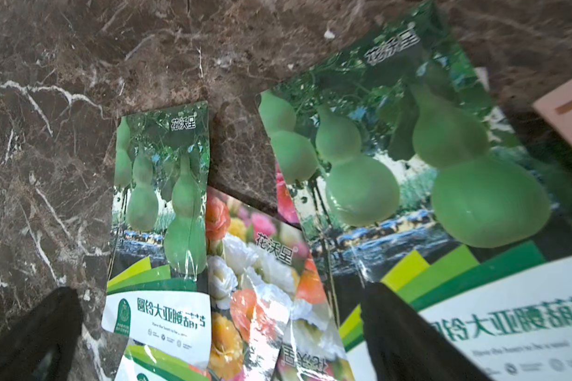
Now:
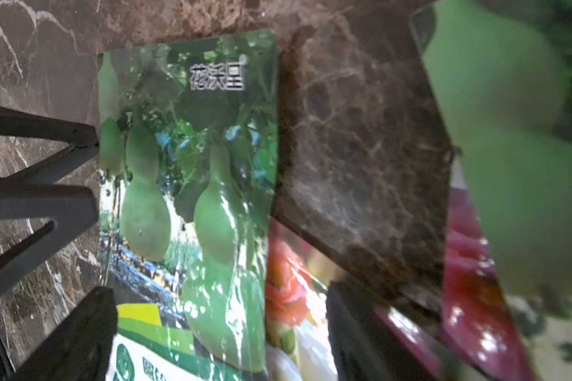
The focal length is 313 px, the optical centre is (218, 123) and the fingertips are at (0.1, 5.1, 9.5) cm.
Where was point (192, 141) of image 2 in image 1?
[171, 156]
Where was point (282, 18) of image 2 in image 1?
[216, 98]
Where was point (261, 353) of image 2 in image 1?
[205, 260]
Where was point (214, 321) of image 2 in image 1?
[181, 252]
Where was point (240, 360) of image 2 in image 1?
[195, 269]
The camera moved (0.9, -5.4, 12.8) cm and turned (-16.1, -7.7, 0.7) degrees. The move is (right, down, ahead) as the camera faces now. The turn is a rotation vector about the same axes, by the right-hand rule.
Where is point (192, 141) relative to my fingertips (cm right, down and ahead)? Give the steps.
In image 1: (171, 156)
Lens distortion: small
Corrected for the turn = (171, 156) rotated by (16.1, 7.7, -0.7) degrees = (213, 68)
Disparity in y = 68 - 141 = -73 px
Pixels from centre = 68 - 123 = -55 px
Depth = (focal length * move down - pixels from centre * move ahead) / disparity = (313 * (-5.4) - (-55) * 12.8) / (-73) = (-1690.2 - (-704)) / (-73) = -986.2 / (-73) = 13.5 cm
Right of the camera = (x - centre x) * depth / focal length = (192 - 218) * 13.5 / 313 = -1.1 cm
Down from the camera = (y - centre y) * depth / focal length = (141 - 123) * 13.5 / 313 = 0.8 cm
From the fingertips = (right, down, depth) - fingertips = (-1.1, 0.8, 13.5) - (0.1, 5.1, 9.5) = (-1.2, -4.3, 4.0) cm
If I closed now, would that point be between the fingertips? no
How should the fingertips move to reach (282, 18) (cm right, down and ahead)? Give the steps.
In image 1: (216, 98)
Lens distortion: small
Corrected for the turn = (216, 98) rotated by (16.1, 7.7, -0.7) degrees = (259, 4)
Disparity in x = 259 - 282 = -23 px
Pixels from centre = 259 - 218 = 41 px
Depth = (focal length * move right - pixels from centre * move ahead) / disparity = (313 * 0.9 - 41 * 12.8) / (-23) = (281.7 - 524.8) / (-23) = -243.1 / (-23) = 10.6 cm
Right of the camera ≈ 2.2 cm
Down from the camera ≈ -3.3 cm
From the fingertips = (right, down, depth) - fingertips = (2.2, -3.3, 10.6) - (0.1, 5.1, 9.5) = (2.1, -8.4, 1.1) cm
If I closed now, would that point be between the fingertips? no
